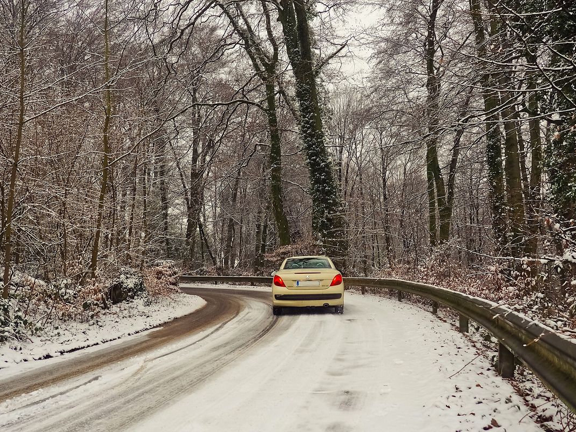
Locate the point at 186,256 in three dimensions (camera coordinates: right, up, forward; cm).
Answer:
(-796, -320, 3368)

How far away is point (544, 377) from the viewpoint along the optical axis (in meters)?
3.40

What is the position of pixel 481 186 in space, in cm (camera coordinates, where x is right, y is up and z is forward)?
(1076, 164, 2353)

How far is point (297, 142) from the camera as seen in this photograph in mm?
27462

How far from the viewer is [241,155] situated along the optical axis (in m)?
28.9

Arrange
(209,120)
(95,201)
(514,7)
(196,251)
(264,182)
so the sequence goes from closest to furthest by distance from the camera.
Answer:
(514,7) < (95,201) < (209,120) < (264,182) < (196,251)

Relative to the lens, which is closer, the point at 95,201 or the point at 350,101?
the point at 95,201

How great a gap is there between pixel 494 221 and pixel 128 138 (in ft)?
35.8

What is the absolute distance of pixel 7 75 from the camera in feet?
27.4

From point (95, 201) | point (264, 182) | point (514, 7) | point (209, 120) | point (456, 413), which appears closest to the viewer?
point (456, 413)

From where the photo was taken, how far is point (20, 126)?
842 cm

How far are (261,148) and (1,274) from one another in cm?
2089

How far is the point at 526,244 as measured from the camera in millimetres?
9691

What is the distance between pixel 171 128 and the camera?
19.2 metres

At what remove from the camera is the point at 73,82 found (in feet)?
40.1

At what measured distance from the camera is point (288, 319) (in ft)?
34.4

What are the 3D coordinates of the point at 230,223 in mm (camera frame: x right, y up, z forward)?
(-5457, -692, 40874)

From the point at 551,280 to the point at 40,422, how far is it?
21.4 ft

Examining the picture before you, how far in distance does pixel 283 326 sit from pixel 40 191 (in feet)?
18.9

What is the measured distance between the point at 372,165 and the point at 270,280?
13.8 m

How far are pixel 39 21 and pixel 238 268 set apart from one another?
106ft

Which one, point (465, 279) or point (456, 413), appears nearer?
point (456, 413)

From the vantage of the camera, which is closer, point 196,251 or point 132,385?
point 132,385
